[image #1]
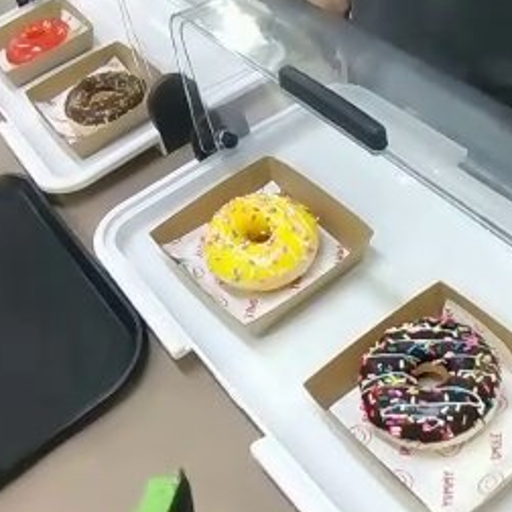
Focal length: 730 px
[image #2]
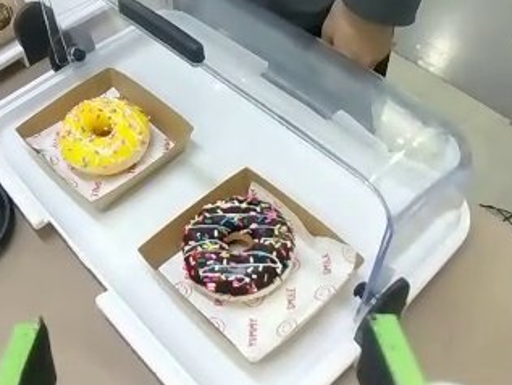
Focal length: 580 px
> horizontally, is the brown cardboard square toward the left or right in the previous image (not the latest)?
right
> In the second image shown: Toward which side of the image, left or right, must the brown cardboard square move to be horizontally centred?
right
